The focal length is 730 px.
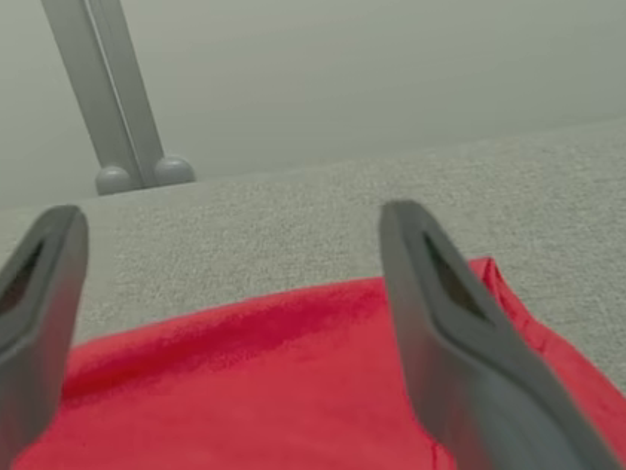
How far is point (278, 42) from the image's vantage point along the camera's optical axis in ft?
2.194

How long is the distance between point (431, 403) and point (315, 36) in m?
0.610

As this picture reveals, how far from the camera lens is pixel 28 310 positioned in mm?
84

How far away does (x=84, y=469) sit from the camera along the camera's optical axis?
22.7cm

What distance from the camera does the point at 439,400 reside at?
0.289 feet

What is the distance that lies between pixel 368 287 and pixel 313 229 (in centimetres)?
8.4

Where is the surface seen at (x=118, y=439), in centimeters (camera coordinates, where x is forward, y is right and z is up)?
(23.7, -6.3, -6.6)

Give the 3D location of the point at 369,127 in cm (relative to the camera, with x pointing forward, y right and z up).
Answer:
(71.8, 5.3, 10.5)

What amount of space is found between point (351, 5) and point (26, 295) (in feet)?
1.988

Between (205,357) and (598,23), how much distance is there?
1.760ft

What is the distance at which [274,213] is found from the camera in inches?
15.06

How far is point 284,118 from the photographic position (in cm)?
71.3

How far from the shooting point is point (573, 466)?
0.246 ft

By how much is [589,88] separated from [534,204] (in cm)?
39.2

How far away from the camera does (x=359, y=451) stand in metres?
0.233

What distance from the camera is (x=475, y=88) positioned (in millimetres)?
696

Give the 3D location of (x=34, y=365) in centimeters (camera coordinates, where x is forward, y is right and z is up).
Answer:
(8.2, -3.2, -1.5)
